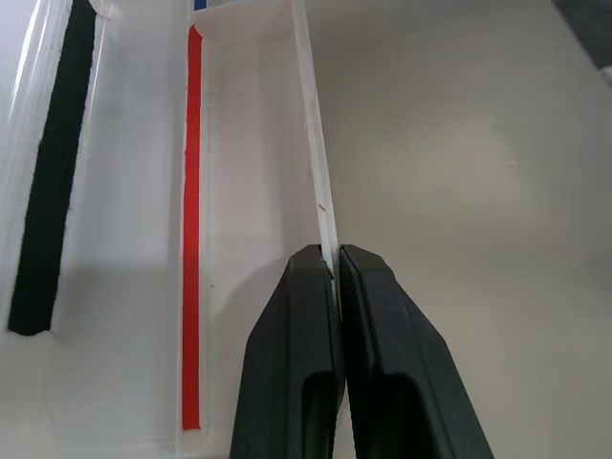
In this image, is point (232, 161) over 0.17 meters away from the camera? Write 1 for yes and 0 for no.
0
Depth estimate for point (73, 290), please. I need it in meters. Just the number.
0.110
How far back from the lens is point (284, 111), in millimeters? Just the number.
141
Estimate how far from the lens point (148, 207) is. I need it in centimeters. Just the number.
12.4
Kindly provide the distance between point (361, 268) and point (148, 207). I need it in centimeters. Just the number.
7.9
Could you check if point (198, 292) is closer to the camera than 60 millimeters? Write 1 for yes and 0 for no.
0
